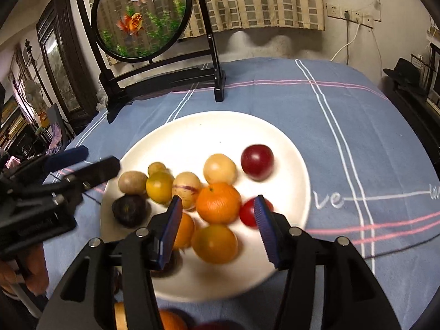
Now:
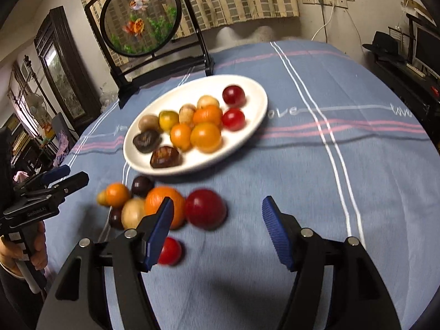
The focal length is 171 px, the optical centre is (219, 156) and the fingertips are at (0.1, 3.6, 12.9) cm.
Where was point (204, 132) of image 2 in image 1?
[215, 243]
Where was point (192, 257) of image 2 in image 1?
out of view
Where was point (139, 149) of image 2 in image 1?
[120, 222]
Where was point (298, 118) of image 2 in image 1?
[341, 214]
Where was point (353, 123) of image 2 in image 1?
[397, 227]
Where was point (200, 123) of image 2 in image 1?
[208, 222]
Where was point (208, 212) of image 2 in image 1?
out of view
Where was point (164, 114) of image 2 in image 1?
[153, 178]
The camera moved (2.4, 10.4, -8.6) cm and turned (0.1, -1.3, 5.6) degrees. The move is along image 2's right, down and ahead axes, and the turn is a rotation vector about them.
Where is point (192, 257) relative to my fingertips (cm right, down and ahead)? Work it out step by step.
In image 1: out of view, so can't triangulate
Depth by eye ~ 14.5 cm
Right of the camera ~ -2.7 cm
Down from the camera ~ 10.0 cm
From the fingertips = (right, down, depth) - fingertips = (-2.7, 10.0, 14.5) - (0.1, 3.6, 12.9) = (-2.8, 6.4, 1.6) cm
If I closed now, would that point be between the fingertips? no
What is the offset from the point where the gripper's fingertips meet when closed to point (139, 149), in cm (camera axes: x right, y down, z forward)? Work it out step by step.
In image 1: (120, 222)
Lens distortion: too large to triangulate
Depth by eye ~ 26.2 cm
Right of the camera ~ -13.4 cm
Down from the camera ~ -1.1 cm
From the fingertips = (right, down, depth) - fingertips = (-13.4, -1.1, 26.2) - (0.1, 3.6, 12.9) = (-13.5, -4.7, 13.3) cm
If I closed now, would that point be between the fingertips? no
